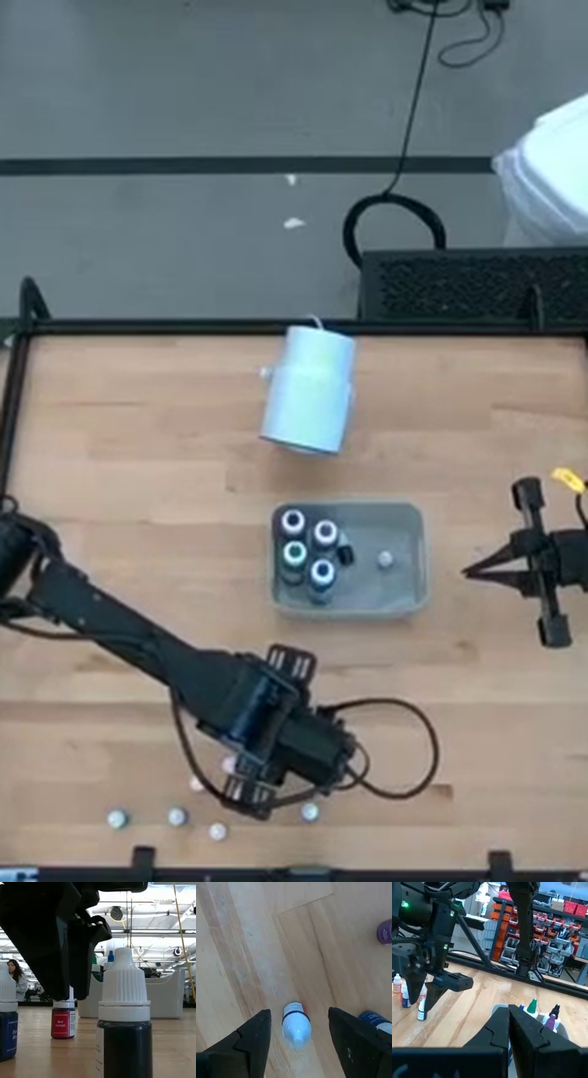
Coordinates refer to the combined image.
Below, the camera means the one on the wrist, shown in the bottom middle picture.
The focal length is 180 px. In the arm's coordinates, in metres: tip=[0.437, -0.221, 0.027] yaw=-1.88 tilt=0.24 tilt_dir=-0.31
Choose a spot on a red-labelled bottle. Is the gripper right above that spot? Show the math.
Red-labelled bottle: pixel (295, 1024)
Going straight down, the gripper lands at: (298, 1013)
Gap right in the picture ≈ -0.002 m
Gap up in the picture ≈ -0.003 m
Picture right, in the arm's axes = (cos(yaw), sin(yaw)) = (cos(-1.88), sin(-1.88)) = (-0.304, -0.953)
Picture up, in the arm's axes = (-sin(yaw), cos(yaw)) = (0.953, -0.304)
Move = gap right * picture right + gap up * picture up = -0.002 * (-0.304, -0.953) + (-0.003) * (0.953, -0.304) = (-0.002, 0.003) m
Goal = tip + move = (0.437, -0.221) + (-0.002, 0.003) = (0.435, -0.218) m
Distance to move = sqrt((-0.002)^2 + 0.003^2) = 0.004 m
Lined up (within 0.02 m)? 0.004 < 0.02, so yes
